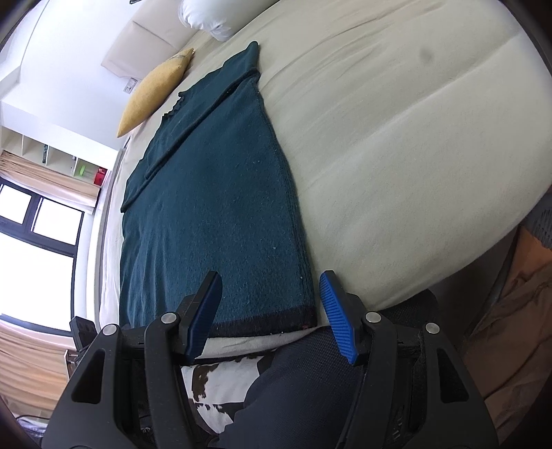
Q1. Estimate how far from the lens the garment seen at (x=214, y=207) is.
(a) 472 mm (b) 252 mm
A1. (b)

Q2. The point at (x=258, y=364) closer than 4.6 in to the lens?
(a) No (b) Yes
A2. (a)

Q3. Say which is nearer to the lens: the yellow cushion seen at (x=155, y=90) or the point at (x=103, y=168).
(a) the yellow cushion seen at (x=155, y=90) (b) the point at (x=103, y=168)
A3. (a)

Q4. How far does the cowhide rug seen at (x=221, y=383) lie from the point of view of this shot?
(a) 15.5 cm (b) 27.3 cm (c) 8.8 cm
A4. (b)

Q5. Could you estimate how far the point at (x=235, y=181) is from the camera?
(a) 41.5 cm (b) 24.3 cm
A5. (b)

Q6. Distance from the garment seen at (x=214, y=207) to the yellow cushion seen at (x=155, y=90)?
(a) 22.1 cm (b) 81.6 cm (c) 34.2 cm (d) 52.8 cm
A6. (b)

